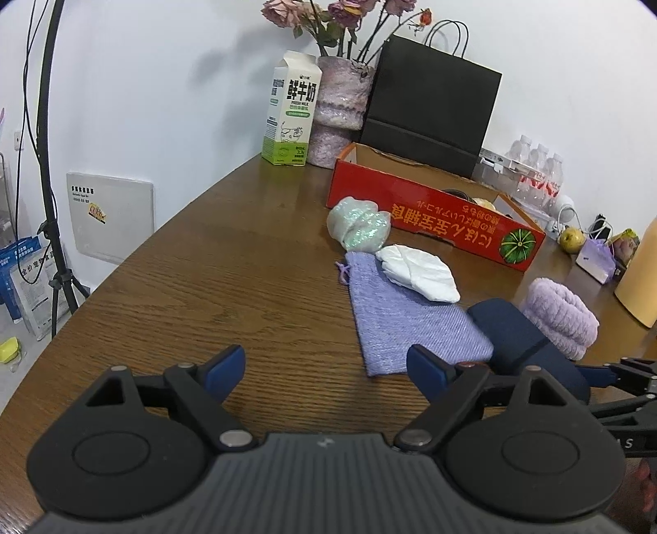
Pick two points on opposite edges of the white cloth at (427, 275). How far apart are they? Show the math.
Physical size ≈ 8.3 cm
Endpoints: (378, 251), (457, 290)
Size in pixels = sqrt((457 - 378)^2 + (290 - 251)^2) = 88 px
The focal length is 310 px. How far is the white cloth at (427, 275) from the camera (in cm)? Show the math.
Depth = focal length * physical size / size in pixels = 310 * 8.3 / 88 = 29.2 cm
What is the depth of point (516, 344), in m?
0.212
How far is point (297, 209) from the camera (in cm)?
39.5
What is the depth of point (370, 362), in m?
0.195
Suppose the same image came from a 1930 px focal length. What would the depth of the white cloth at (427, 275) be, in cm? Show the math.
Depth = focal length * physical size / size in pixels = 1930 * 8.3 / 88 = 182.0 cm
